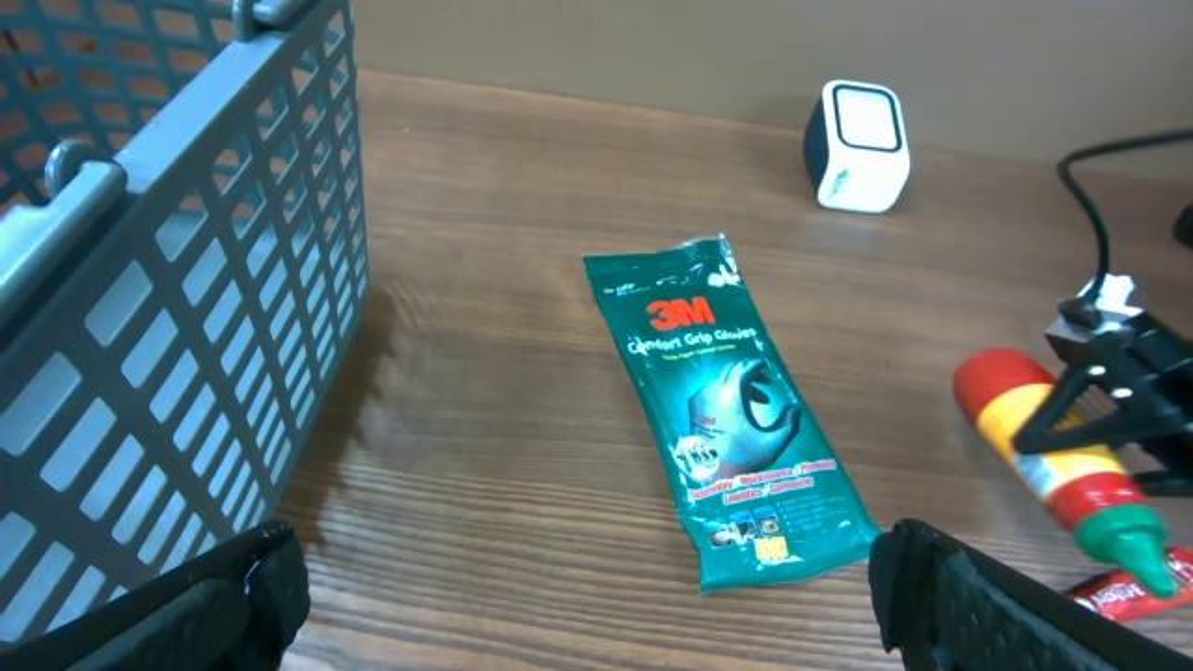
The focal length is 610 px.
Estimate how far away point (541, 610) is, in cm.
36.0
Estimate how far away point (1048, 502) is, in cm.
36.1
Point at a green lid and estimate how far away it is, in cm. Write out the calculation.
Position in the image: (1121, 534)
Edges: (1122, 566), (1154, 512)
Apparent size = √((1154 - 1122)² + (566 - 512)²) = 63 px
True size ≈ 3.5 cm
Depth = focal length × true size / apparent size = 610 × 3.5 / 63 = 33.9 cm
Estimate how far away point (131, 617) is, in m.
0.06
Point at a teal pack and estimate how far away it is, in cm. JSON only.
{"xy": [768, 504], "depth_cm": 39.7}
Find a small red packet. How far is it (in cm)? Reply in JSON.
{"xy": [1111, 593], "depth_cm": 39.5}
